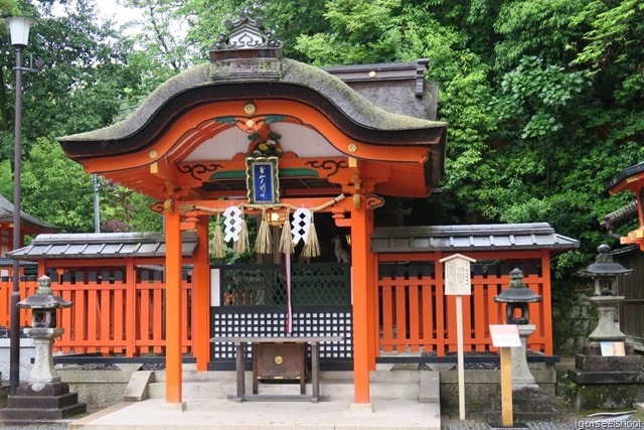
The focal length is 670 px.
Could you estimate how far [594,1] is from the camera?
49.9 ft

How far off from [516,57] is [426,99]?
6.09 meters

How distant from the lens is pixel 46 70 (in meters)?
25.3

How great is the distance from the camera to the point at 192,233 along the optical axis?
10.4 metres

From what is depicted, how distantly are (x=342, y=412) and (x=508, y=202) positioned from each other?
917cm

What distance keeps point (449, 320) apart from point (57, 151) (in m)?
16.6

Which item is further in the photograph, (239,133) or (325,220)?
(325,220)

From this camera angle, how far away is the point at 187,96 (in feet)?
25.7

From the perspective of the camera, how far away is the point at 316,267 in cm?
985

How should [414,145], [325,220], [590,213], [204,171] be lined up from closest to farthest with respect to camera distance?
1. [414,145]
2. [204,171]
3. [590,213]
4. [325,220]

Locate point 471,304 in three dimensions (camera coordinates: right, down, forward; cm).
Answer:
(222, 133, 994)

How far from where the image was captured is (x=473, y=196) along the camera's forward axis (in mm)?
16312

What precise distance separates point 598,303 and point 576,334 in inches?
257

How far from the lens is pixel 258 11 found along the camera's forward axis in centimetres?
2194

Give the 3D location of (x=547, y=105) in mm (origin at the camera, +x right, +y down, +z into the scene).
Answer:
(5300, -2573, 15664)

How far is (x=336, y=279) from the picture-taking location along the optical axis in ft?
32.3

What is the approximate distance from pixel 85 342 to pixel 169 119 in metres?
4.21

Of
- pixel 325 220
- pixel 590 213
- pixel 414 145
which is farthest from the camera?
pixel 325 220

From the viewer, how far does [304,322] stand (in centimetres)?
982

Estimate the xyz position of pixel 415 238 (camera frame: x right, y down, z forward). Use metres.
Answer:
(1.36, 0.34, 9.77)

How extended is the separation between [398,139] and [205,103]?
91.8 inches

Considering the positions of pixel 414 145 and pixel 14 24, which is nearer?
pixel 414 145
